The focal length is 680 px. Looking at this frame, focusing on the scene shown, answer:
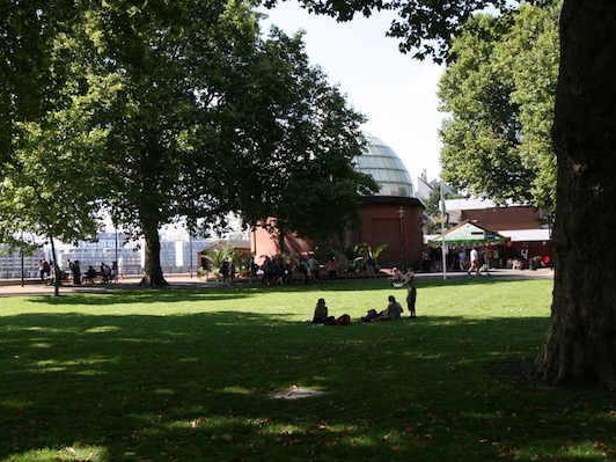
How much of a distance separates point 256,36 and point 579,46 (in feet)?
98.4

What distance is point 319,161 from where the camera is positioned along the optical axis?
37533mm

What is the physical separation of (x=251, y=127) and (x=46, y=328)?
19.7 metres

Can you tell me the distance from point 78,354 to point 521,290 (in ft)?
63.3

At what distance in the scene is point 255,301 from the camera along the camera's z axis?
84.3 feet

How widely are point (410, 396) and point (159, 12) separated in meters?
7.64

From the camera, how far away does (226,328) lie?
16329 mm

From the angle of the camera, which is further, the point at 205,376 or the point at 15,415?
the point at 205,376

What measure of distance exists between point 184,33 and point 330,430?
3165 cm

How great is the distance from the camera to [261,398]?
828 centimetres

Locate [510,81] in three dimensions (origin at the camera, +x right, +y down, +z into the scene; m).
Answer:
(13.39, -9.94, 45.56)

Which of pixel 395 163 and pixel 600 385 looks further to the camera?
pixel 395 163

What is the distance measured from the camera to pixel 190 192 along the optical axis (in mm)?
36930

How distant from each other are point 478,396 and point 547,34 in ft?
115

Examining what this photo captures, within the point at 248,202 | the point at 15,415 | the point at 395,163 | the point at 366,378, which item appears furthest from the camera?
the point at 395,163

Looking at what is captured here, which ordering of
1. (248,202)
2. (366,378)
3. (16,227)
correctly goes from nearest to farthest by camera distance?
(366,378)
(16,227)
(248,202)

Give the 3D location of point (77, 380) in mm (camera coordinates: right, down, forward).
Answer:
(-3301, 2133, 9616)

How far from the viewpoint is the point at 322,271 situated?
44.0 m

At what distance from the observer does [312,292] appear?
98.9ft

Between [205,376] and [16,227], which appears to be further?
[16,227]

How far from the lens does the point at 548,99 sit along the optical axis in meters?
36.5

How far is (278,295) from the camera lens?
28.7 metres

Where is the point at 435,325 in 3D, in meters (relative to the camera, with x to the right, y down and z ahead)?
(2.89, 2.15, 15.69)
